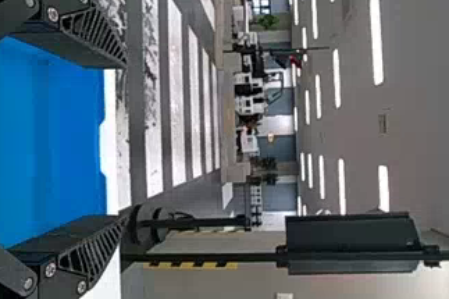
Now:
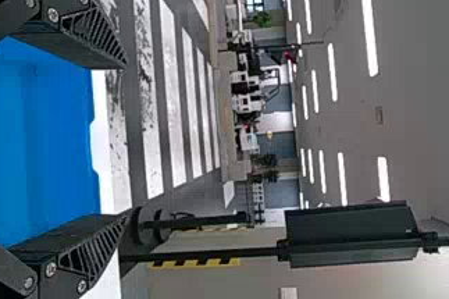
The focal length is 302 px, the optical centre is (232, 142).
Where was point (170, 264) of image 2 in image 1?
[166, 265]
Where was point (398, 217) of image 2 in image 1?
[399, 229]
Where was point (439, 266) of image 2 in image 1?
[439, 280]
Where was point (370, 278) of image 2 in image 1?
[367, 288]
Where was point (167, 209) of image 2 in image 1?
[166, 208]
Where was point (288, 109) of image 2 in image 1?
[290, 112]
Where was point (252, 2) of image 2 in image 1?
[259, 4]
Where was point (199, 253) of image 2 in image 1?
[196, 256]
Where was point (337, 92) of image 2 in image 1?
[340, 98]
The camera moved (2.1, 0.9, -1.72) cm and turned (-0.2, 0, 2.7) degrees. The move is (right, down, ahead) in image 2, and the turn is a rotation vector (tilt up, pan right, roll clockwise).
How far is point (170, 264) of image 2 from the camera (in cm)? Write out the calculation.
In image 1: (166, 265)
Lens distortion: small
Corrected for the turn = (166, 265) rotated by (0.2, 0, -2.7) degrees = (172, 267)
Parallax in y = 267 - 264 = 3 px, too small to triangulate
Estimated depth ≈ 248.6 cm
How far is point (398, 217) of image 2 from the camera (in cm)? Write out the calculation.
In image 1: (399, 229)
Lens distortion: small
Corrected for the turn = (399, 229) rotated by (0.2, 0, -2.7) degrees = (403, 220)
Parallax in x = 403 - 398 = 5 px, too small to triangulate
Estimated depth ≈ 167.9 cm
